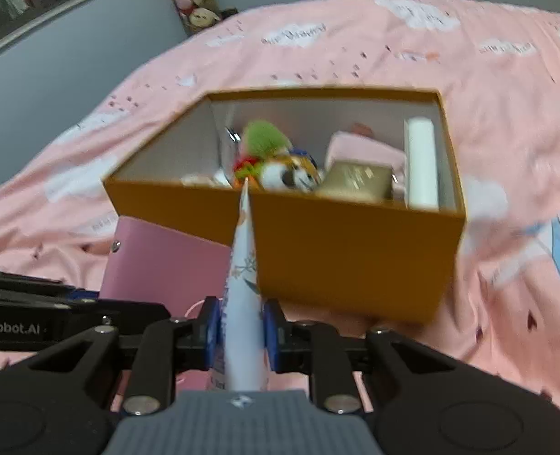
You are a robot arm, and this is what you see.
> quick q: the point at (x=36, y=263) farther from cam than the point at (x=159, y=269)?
Yes
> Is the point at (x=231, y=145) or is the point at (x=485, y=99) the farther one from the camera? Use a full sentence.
Out of the point at (x=231, y=145) and the point at (x=485, y=99), the one further from the camera is the point at (x=231, y=145).
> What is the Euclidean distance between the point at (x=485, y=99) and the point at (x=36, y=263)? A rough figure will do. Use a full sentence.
The point at (x=485, y=99) and the point at (x=36, y=263) sit about 59 cm from each other.
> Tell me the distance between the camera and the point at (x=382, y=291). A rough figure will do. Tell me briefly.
The depth of the point at (x=382, y=291) is 25 cm.
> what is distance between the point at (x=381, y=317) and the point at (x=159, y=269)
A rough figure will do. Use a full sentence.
distance from the point at (x=381, y=317) to the point at (x=159, y=269) is roughly 19 cm
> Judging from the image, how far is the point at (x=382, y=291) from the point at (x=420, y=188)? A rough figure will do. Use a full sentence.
The distance of the point at (x=382, y=291) from the point at (x=420, y=188) is about 10 cm.
